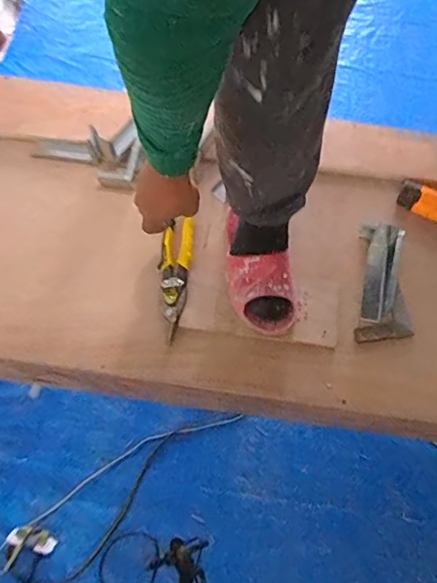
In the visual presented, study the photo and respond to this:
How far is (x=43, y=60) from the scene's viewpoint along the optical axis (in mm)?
2146

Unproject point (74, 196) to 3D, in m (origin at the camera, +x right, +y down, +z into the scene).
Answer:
(-0.279, -0.186, 0.976)

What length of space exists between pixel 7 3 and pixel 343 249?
2.116 meters

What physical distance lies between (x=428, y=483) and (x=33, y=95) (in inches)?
59.63

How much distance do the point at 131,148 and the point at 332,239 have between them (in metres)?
0.435

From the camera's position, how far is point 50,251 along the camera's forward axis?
3.102 feet

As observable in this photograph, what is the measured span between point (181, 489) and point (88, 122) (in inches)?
40.36

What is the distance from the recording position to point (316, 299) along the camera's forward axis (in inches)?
33.86

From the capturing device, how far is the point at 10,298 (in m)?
0.919

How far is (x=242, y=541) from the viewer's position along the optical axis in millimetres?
1410

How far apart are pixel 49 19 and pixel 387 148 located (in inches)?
77.36

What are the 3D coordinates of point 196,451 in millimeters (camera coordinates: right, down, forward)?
(-61, 472, 1485)

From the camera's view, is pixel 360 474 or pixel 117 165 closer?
pixel 117 165

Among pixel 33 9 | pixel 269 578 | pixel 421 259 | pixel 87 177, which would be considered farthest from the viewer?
pixel 33 9

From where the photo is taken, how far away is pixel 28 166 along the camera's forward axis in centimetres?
101.8

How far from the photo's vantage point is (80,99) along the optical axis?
1.019 metres

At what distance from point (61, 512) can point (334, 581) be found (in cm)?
77.1

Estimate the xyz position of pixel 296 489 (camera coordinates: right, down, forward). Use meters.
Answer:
(0.237, 0.595, 1.491)

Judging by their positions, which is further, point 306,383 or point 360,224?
point 360,224

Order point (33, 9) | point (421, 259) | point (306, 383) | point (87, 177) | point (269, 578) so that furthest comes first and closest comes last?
point (33, 9) > point (269, 578) > point (87, 177) > point (421, 259) > point (306, 383)

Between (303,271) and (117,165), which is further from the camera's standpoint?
(117,165)

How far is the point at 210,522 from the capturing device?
141.9cm

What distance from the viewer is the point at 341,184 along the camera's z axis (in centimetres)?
96.3
